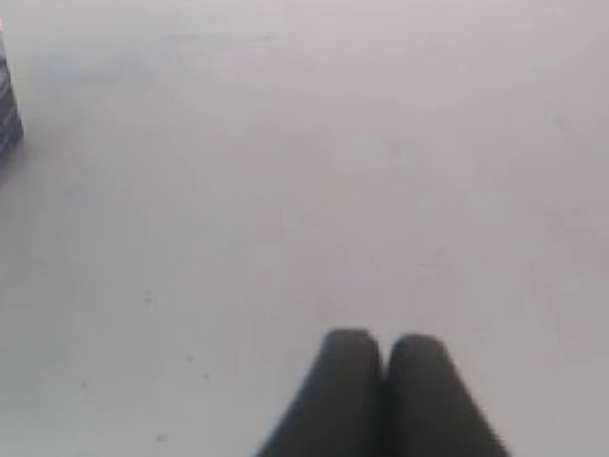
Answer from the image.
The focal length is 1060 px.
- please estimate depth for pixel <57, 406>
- 33.2 centimetres
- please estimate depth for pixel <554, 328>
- 33.9 centimetres
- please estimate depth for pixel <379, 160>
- 41.3 centimetres
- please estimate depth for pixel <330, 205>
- 39.3 centimetres
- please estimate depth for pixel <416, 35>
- 48.3 centimetres
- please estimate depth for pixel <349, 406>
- 9.8 centimetres
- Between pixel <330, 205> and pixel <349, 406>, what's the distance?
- 29.6 centimetres
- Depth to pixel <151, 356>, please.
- 34.4 centimetres
